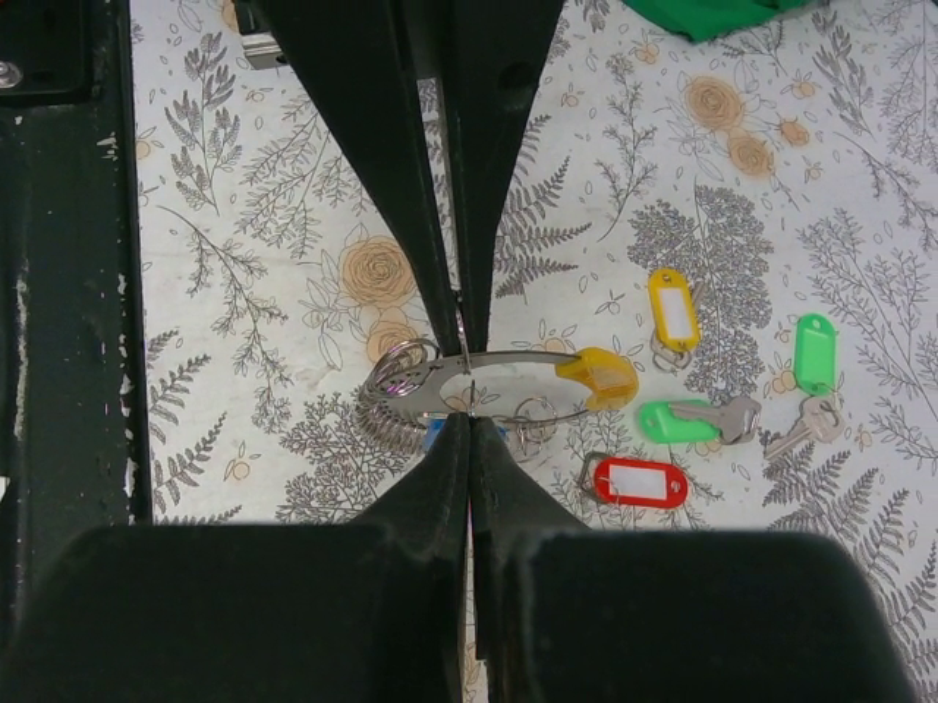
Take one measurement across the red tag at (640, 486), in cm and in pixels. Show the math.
True size ≈ 2.1 cm
Edges: (638, 506), (643, 462)
Size in pixels = sqrt((643 - 638)^2 + (506 - 462)^2) = 44 px
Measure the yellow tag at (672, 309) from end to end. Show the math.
True size ≈ 4.9 cm
Edges: (663, 268), (683, 352)
Size in pixels = sqrt((683 - 663)^2 + (352 - 268)^2) = 86 px
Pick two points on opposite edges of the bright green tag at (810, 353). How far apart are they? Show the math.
True size ≈ 2.4 cm
Edges: (794, 353), (836, 355)
Size in pixels = sqrt((836 - 794)^2 + (355 - 353)^2) = 42 px
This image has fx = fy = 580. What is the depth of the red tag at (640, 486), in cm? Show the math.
Distance = focal length * true size / size in pixels = 580 * 2.1 / 44 = 27.7 cm
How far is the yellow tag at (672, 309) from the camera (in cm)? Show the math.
Distance = focal length * true size / size in pixels = 580 * 4.9 / 86 = 33.0 cm
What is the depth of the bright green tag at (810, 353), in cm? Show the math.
Distance = focal length * true size / size in pixels = 580 * 2.4 / 42 = 33.1 cm
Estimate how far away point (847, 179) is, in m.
0.354
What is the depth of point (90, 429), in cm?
25.1
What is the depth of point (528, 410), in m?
0.193
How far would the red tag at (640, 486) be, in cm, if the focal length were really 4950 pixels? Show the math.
Distance = focal length * true size / size in pixels = 4950 * 2.1 / 44 = 236.2 cm
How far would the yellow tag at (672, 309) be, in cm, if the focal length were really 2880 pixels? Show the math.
Distance = focal length * true size / size in pixels = 2880 * 4.9 / 86 = 164.1 cm
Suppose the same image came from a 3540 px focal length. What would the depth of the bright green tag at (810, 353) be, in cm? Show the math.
Distance = focal length * true size / size in pixels = 3540 * 2.4 / 42 = 202.3 cm
